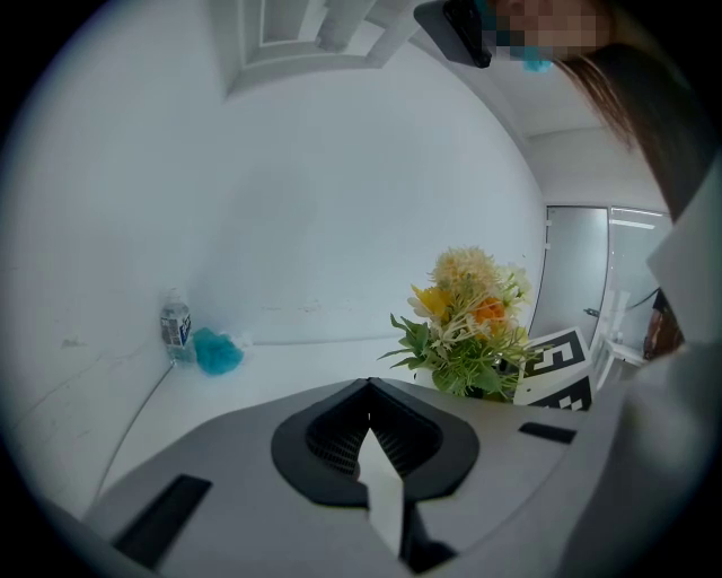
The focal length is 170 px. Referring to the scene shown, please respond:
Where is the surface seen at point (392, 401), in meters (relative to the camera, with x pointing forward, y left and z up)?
(0.074, -0.015, -0.055)

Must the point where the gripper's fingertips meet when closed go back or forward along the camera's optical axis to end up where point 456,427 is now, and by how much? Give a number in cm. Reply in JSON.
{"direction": "back", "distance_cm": 6.1}

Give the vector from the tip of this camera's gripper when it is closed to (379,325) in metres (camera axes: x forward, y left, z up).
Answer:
(0.480, -0.056, -0.074)

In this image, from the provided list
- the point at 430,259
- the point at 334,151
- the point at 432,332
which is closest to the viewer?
the point at 432,332

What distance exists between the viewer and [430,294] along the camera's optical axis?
157 mm

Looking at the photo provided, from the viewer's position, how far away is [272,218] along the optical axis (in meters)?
0.425

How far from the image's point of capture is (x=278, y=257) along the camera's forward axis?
453 millimetres

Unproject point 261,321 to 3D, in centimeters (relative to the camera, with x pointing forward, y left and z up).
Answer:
(47.0, 30.4, -9.6)

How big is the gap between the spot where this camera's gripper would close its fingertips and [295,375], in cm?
36.0

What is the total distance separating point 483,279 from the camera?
12.2cm

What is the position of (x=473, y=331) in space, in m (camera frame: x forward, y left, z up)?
(0.111, -0.083, -0.031)

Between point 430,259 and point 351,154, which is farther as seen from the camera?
point 430,259

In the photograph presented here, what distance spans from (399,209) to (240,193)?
46.5cm

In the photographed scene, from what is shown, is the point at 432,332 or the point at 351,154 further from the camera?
the point at 351,154

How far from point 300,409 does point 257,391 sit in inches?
13.96

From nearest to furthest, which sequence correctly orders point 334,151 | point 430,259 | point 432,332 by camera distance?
1. point 432,332
2. point 334,151
3. point 430,259

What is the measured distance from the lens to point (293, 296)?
490mm

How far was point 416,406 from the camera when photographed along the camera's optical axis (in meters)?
0.064

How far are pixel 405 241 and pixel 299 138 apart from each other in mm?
449

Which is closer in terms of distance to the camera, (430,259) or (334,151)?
(334,151)

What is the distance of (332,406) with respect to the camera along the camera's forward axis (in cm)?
6.7

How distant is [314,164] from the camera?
409mm

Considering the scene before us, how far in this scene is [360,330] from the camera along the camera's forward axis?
1.897 ft

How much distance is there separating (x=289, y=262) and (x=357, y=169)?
0.332 m

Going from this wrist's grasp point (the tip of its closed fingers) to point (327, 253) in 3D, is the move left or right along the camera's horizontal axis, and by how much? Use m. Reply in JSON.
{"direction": "left", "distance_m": 0.106}

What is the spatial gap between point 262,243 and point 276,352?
32.0 cm

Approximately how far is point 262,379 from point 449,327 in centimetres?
41.4
